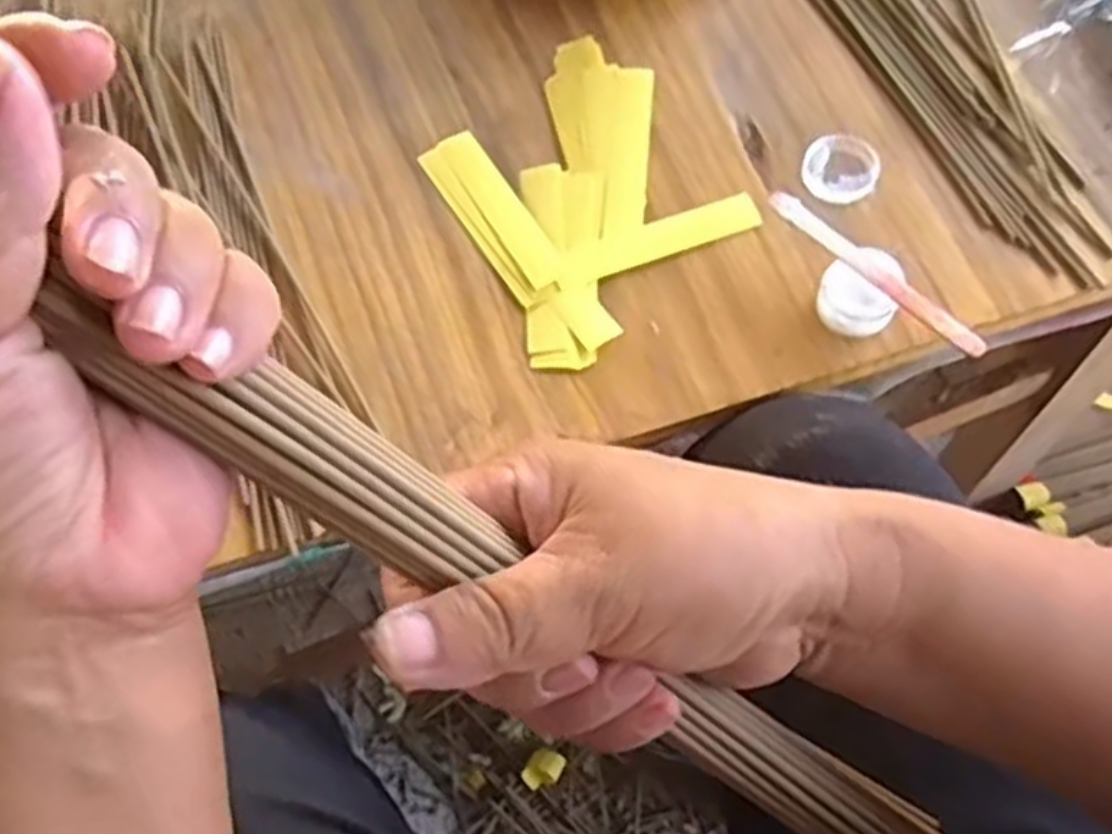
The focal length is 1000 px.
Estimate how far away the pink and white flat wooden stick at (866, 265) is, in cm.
46.5
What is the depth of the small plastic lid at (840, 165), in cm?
51.6
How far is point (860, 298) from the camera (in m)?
0.461
